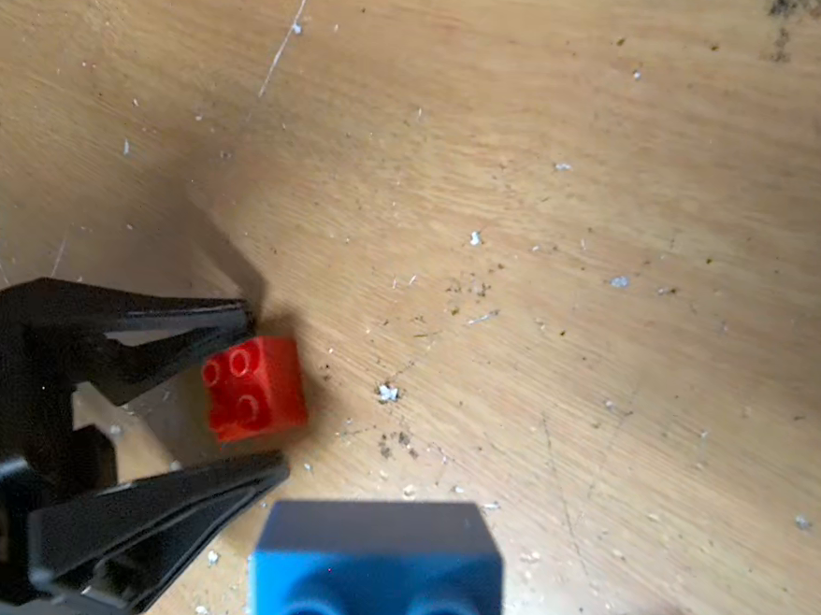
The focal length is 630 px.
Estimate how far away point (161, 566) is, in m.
0.22
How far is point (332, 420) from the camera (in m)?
0.23
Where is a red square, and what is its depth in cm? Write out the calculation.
Location: (251, 376)
Endpoints: (209, 396), (301, 378)
Apparent size = sqrt((301 - 209)^2 + (396 - 378)^2) = 94 px
Real size: about 3.5 cm
Distance from the camera = focal length * real size / apparent size = 630 * 3.5 / 94 = 23.5 cm
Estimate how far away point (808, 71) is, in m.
0.15
